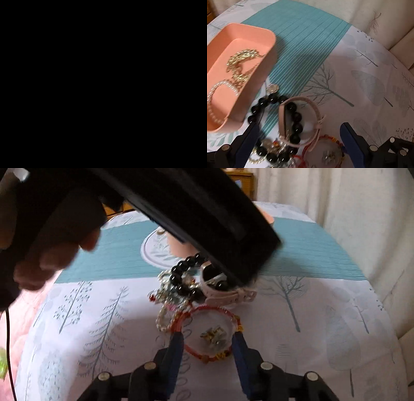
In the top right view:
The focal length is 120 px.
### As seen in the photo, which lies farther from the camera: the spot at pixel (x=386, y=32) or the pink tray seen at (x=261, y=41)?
The spot at pixel (x=386, y=32)

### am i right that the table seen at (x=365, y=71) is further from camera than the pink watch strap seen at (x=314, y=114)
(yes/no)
Yes

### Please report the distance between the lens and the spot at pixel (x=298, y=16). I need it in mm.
258 mm

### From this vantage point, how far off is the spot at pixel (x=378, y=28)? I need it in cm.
24.2 cm

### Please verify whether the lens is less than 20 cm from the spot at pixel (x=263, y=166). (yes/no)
Yes

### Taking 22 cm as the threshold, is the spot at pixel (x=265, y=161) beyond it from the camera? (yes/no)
No

